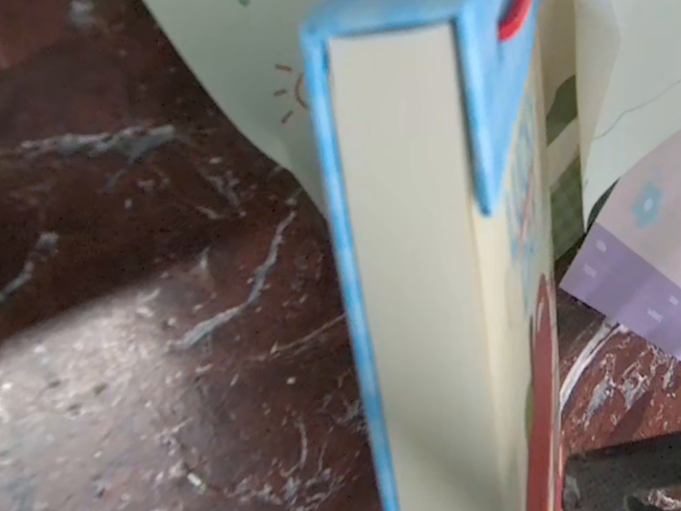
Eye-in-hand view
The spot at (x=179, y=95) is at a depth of 0.122 m.
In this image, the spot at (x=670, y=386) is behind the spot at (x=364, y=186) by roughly 0.173 m.
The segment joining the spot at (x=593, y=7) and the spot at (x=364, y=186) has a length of 0.095 m.
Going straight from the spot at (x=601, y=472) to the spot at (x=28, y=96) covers 0.134 m.
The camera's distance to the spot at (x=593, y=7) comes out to 0.137 m.
